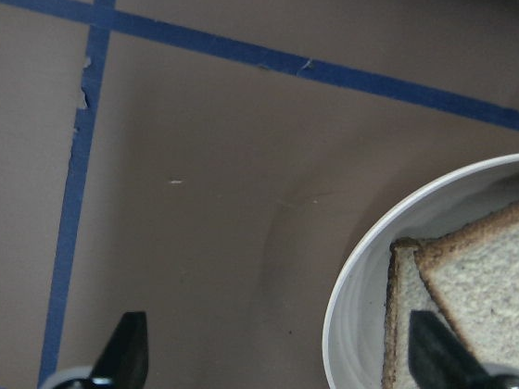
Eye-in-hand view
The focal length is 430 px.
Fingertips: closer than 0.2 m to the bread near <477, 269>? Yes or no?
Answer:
yes
